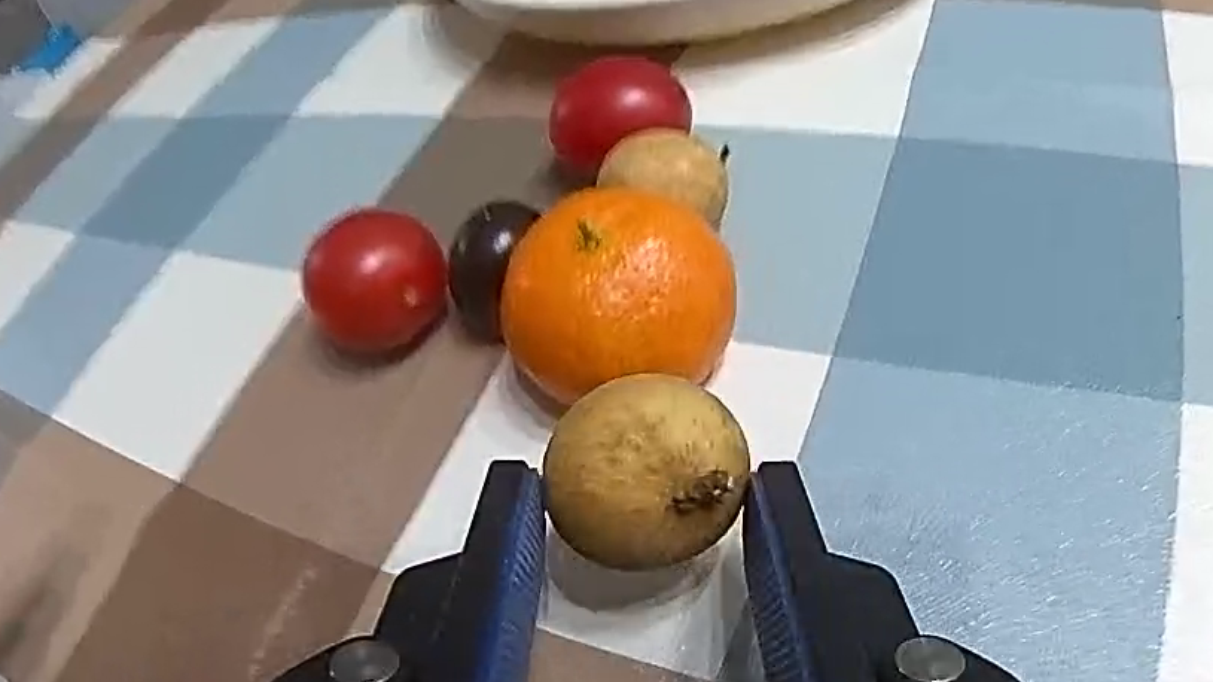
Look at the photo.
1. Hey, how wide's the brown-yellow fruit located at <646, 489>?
About 28mm.
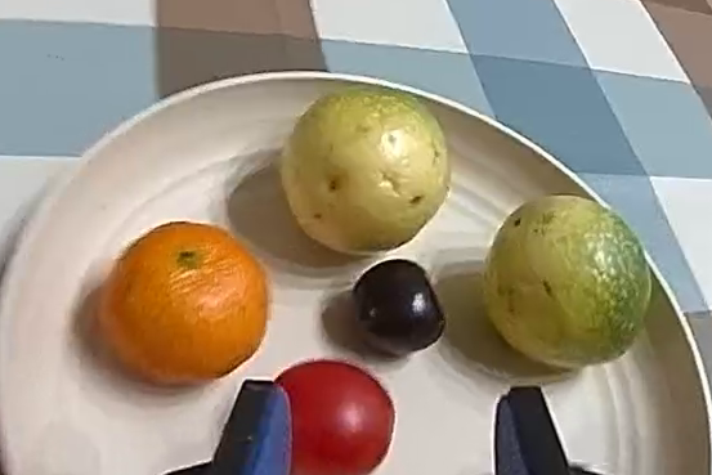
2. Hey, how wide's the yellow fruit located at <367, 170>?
About 47mm.
